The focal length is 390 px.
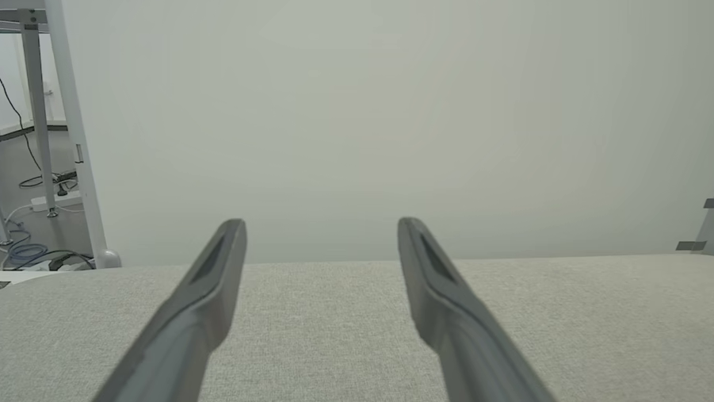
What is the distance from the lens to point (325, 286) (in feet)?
1.458

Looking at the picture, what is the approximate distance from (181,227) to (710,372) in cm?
74.5

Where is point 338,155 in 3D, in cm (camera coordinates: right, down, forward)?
(-3.3, -8.1, 69.2)

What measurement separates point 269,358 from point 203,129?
45.3 centimetres

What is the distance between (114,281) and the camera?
0.434 metres

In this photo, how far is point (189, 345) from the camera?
0.068 metres

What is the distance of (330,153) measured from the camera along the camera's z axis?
0.689m

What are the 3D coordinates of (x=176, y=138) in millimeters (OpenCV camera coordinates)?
(-316, -111, 646)

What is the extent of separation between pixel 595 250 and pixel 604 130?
0.247 metres

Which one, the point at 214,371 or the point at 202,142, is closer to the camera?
the point at 214,371

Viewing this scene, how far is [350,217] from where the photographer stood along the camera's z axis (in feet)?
2.435

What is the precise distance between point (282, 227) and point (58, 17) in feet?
1.669

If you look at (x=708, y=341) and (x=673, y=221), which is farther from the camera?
(x=673, y=221)

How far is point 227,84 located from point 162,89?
111mm

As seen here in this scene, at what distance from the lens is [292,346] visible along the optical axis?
34.5 cm

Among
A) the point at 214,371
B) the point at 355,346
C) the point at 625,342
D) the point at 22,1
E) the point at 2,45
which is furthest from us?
the point at 2,45

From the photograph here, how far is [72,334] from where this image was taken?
13.24 inches

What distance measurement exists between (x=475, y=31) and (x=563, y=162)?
0.289 meters

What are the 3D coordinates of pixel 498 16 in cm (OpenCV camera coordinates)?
(21.9, -28.9, 63.4)

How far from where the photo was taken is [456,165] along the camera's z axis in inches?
28.49

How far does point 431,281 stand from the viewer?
0.087m

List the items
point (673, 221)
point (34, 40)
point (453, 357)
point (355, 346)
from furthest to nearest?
point (34, 40)
point (673, 221)
point (355, 346)
point (453, 357)

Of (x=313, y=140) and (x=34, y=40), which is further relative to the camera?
(x=34, y=40)
